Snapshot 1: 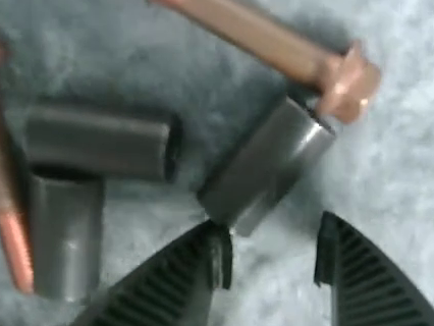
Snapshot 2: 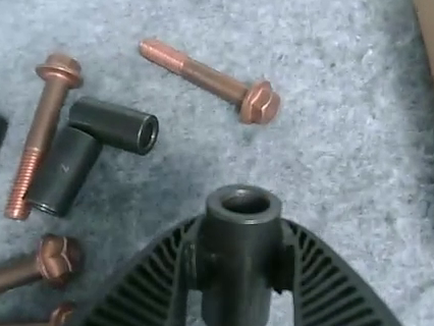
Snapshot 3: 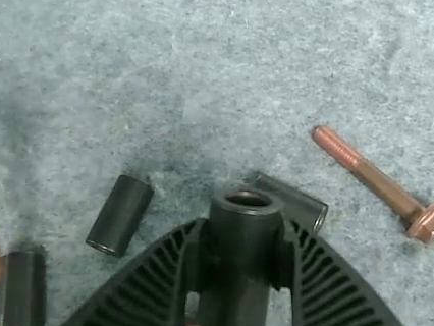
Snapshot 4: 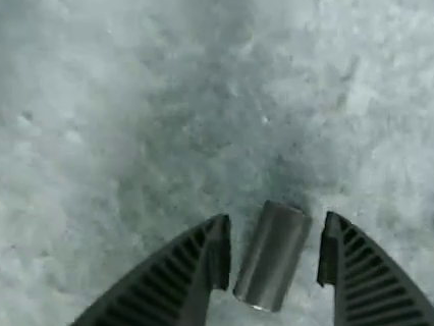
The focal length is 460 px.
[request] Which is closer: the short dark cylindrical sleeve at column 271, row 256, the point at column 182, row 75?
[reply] short dark cylindrical sleeve at column 271, row 256
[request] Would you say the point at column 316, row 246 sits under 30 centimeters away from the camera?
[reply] yes
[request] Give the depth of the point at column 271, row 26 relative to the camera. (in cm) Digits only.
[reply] 18.1
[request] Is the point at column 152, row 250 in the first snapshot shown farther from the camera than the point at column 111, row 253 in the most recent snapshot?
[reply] no
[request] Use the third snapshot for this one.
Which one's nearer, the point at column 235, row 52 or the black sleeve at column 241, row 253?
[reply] black sleeve at column 241, row 253
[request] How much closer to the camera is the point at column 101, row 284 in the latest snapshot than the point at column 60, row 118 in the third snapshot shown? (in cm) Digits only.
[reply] 7.5
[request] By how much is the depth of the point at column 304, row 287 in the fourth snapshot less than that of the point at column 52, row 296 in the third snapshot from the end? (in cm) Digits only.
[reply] 2.4
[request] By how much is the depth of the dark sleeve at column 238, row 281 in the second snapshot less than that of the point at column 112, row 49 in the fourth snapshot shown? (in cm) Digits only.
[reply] 8.5
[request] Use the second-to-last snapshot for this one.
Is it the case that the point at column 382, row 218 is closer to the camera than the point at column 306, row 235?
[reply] no
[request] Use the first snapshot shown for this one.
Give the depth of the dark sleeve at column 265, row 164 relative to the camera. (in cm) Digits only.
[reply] 10.6
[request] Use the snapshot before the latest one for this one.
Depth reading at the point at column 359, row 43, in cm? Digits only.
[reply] 25.1
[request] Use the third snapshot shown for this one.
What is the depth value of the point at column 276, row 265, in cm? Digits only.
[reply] 11.7
